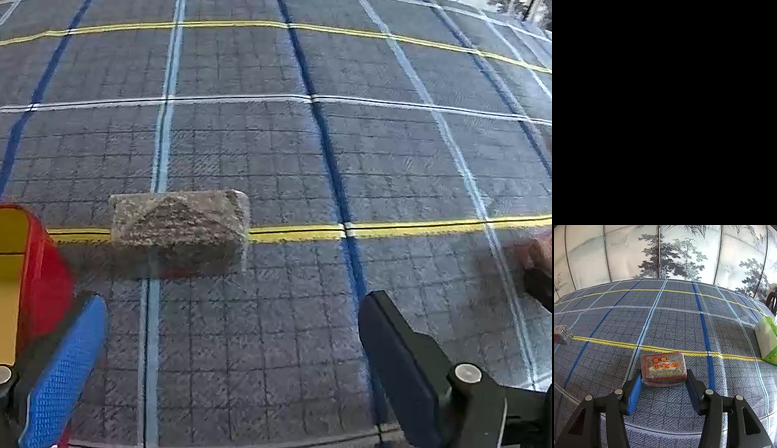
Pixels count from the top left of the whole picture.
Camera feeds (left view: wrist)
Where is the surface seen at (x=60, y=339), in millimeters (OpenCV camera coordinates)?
(-52, 30, 81)

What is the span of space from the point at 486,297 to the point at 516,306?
0.083ft

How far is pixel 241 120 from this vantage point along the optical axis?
0.803ft

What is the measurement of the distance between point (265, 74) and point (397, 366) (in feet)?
0.80

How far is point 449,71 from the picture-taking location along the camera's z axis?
12.70 inches

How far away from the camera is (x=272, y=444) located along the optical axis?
146mm

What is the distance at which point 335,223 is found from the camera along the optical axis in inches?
8.34

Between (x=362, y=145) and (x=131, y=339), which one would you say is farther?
(x=362, y=145)

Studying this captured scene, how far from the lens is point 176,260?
0.542ft

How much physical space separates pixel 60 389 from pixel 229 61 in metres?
0.27

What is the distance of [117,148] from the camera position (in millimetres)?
219

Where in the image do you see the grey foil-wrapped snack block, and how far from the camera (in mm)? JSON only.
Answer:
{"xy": [180, 233], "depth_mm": 156}

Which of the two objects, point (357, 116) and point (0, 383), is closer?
point (0, 383)

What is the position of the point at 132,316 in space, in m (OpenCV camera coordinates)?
(-0.066, 0.044, 0.168)

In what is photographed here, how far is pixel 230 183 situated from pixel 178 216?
0.06 m

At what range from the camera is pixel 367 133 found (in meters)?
0.25

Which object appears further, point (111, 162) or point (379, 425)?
point (111, 162)

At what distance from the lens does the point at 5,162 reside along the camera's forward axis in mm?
200
